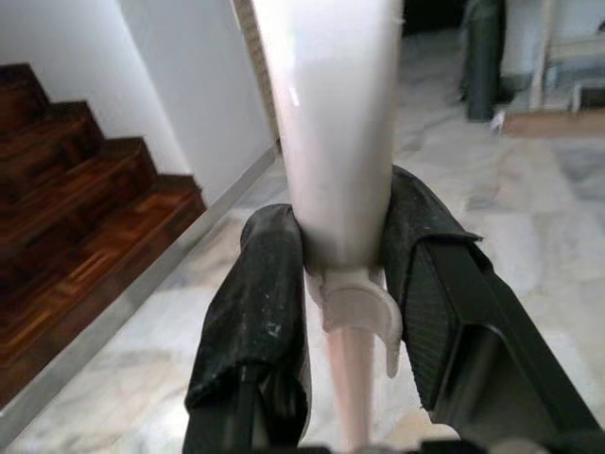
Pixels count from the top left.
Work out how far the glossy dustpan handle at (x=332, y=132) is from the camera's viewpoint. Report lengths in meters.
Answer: 0.066
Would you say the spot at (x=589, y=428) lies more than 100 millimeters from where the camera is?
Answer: No.
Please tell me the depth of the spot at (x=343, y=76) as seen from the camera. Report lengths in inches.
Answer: 2.4
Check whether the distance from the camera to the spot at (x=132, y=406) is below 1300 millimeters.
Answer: Yes.
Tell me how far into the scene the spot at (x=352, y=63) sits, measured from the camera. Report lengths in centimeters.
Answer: 6.1
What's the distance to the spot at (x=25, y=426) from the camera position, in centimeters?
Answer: 100.6
